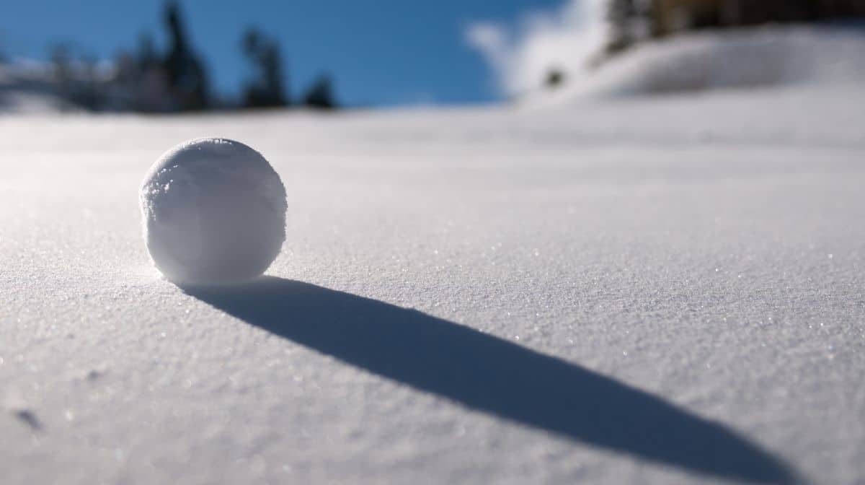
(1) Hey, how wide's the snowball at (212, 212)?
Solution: Best guess: 8.3 centimeters.
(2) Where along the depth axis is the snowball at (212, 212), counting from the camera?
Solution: 43.0 centimeters.
